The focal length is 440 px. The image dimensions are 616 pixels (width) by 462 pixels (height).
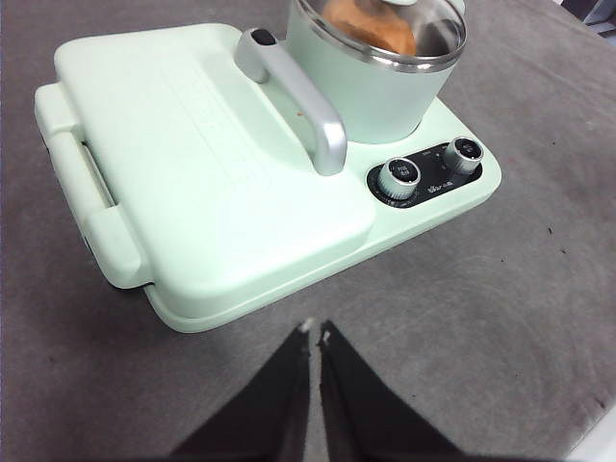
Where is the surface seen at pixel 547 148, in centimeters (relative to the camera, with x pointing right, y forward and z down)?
(30.3, 57.5, -10.8)

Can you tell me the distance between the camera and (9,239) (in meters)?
0.338

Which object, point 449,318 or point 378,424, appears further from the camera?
point 449,318

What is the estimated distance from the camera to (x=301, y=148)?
34.1 centimetres

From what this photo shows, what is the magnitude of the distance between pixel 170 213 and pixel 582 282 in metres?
0.411

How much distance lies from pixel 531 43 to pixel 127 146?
70.2cm

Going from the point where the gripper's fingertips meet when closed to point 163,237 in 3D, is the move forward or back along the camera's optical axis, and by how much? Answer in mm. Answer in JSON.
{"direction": "forward", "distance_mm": 148}

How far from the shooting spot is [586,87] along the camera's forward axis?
69.6 centimetres

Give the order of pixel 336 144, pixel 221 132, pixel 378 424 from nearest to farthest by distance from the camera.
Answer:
pixel 378 424, pixel 336 144, pixel 221 132

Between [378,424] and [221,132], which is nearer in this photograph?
[378,424]

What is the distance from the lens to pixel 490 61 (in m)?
0.671

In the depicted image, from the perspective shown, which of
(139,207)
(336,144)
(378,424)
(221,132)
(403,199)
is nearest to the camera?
(378,424)

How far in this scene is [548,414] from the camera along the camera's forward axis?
0.360 metres

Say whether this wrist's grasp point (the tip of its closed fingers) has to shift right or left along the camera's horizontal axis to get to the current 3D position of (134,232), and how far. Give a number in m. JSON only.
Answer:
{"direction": "left", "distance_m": 0.115}

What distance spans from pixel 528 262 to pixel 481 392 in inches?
6.30

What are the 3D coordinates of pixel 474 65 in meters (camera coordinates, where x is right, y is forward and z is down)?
(0.235, 0.652, -0.246)

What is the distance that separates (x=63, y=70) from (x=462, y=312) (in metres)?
0.386

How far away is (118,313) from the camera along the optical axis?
12.85 inches

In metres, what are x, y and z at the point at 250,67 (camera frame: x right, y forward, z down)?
(-0.054, 0.367, -0.137)

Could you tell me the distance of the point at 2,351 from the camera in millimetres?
293

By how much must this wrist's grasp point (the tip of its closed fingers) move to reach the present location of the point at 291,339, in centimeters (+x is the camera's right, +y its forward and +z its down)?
(-0.7, -1.7, -0.4)

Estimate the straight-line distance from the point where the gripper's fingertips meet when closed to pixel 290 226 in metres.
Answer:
0.178

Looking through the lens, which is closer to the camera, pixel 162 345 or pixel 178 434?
pixel 178 434

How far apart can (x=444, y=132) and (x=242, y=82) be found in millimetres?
210

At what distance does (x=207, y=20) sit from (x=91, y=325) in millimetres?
417

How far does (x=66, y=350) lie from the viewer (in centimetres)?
30.3

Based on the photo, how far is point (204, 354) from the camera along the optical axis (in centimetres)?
32.4
